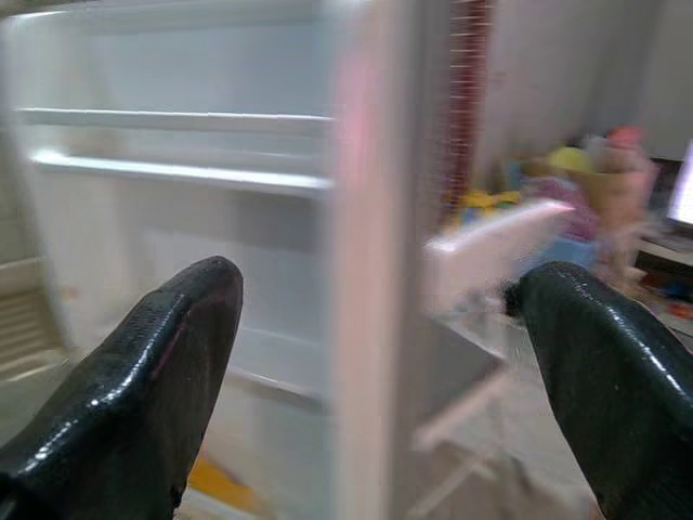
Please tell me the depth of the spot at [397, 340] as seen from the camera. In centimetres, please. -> around 42.0 centimetres
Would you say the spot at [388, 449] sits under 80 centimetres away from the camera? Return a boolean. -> true
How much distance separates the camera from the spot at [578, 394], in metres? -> around 0.077 metres
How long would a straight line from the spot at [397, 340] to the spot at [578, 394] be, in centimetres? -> around 34.8 centimetres
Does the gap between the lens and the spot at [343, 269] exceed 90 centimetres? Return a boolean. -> false
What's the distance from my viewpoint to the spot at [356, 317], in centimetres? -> around 38.3 centimetres
